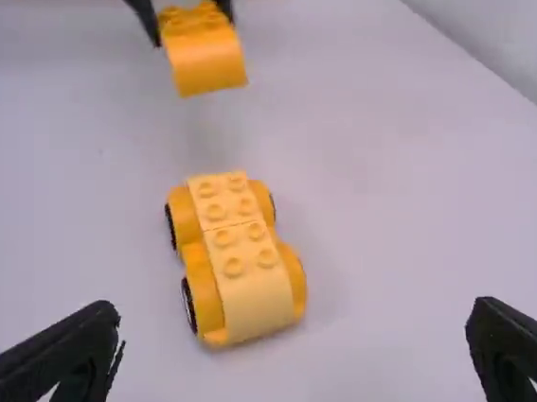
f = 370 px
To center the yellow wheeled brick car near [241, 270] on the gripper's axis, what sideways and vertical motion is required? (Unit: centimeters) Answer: 2.5 centimeters to the left / 4.1 centimeters down
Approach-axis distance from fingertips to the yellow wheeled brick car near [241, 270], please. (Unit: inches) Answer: around 2.8 inches
